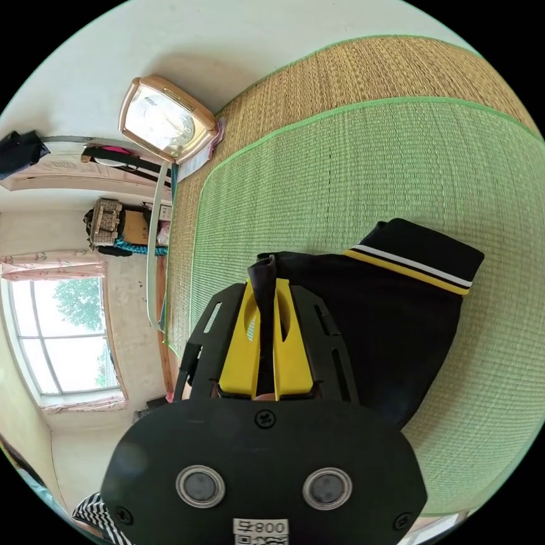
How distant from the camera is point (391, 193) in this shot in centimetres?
21.0

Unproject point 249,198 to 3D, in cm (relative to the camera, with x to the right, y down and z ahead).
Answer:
(-5.5, -18.4, 41.1)

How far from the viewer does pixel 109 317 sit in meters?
2.115

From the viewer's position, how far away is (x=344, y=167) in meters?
0.254

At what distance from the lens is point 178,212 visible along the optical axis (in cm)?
74.7

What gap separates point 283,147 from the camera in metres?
0.335

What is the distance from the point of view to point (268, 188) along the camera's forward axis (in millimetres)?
369

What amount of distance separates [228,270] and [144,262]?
292.9 centimetres

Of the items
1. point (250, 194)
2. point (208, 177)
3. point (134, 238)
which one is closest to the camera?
point (250, 194)

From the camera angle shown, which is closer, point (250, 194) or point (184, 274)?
point (250, 194)

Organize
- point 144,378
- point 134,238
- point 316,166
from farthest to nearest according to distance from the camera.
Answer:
point 144,378
point 134,238
point 316,166

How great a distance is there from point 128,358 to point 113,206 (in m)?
2.742

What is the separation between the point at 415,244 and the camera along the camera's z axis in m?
0.175

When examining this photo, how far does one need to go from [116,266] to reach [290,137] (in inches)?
124.61

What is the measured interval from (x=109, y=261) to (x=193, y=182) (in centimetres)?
266.9

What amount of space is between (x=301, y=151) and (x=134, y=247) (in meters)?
2.586

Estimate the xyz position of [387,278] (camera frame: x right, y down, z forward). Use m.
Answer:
(0.145, 0.006, 0.195)

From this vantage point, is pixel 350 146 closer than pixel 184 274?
Yes

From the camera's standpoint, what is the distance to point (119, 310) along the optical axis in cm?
224.2

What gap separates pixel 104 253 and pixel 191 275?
253.2 centimetres

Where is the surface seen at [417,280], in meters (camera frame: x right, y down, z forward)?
(0.174, 0.006, 0.170)

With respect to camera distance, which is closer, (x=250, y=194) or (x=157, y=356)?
(x=250, y=194)

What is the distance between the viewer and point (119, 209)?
5.068ft
